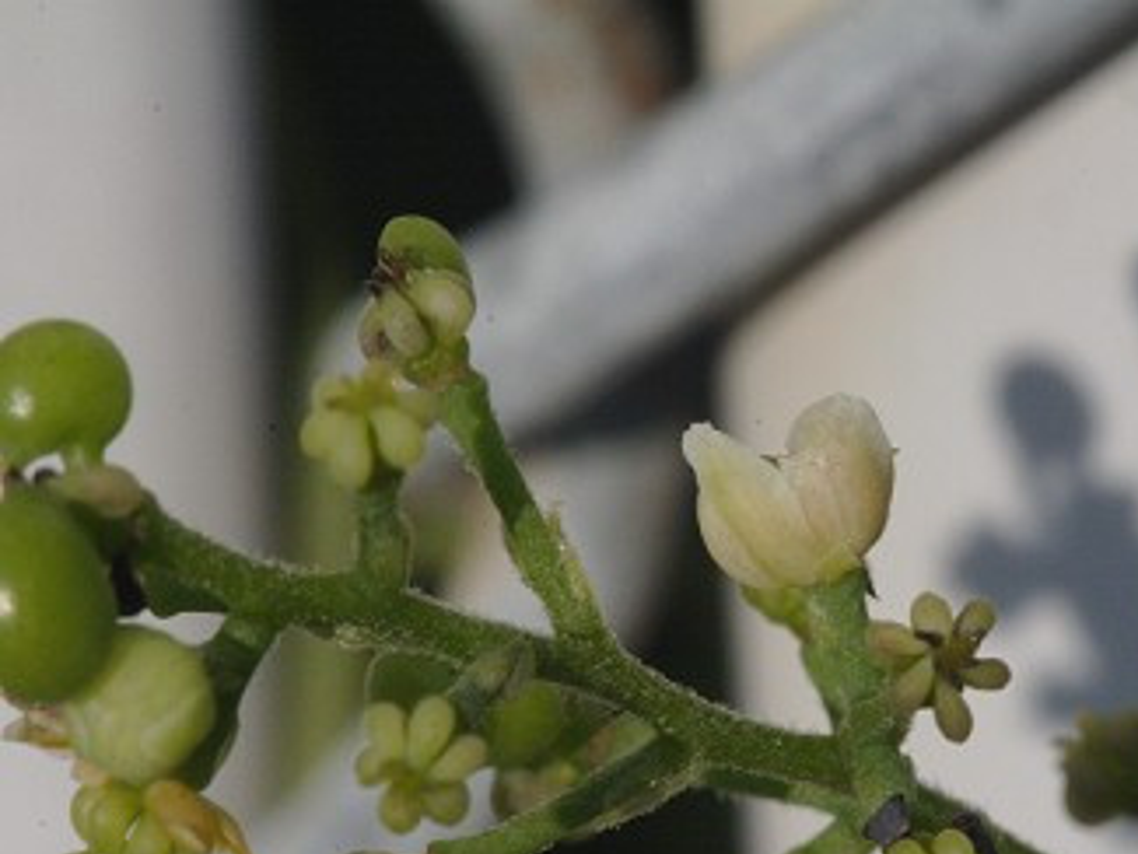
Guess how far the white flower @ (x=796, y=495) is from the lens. 11.6 cm
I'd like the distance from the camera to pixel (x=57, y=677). 10.4 cm
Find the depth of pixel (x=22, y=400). 10.6 cm
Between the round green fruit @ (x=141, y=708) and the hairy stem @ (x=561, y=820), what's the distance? 1.4 cm
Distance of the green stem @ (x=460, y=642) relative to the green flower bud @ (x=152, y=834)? 0.9 cm
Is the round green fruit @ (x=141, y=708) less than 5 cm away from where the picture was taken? no
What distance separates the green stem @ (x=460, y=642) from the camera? 11.0 cm
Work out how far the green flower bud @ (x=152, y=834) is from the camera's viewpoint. 10.8 cm
